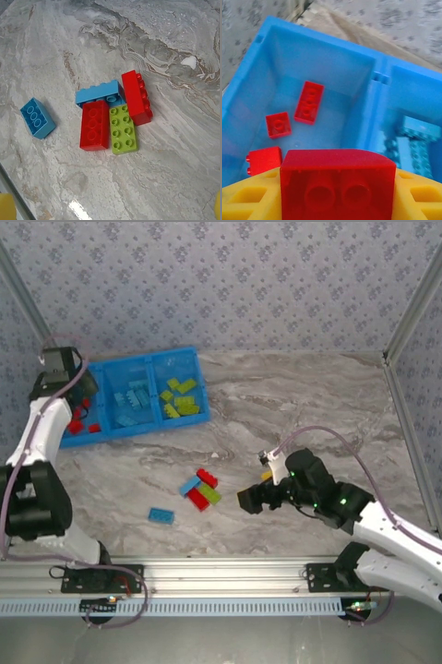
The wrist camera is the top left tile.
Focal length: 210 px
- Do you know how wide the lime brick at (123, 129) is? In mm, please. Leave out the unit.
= 31
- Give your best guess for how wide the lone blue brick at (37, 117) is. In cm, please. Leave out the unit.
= 4
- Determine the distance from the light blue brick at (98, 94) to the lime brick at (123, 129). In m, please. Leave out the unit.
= 0.06
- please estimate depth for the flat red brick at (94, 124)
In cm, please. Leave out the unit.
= 28
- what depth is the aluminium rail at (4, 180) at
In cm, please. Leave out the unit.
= 33
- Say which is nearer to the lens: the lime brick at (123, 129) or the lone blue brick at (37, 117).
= lime brick
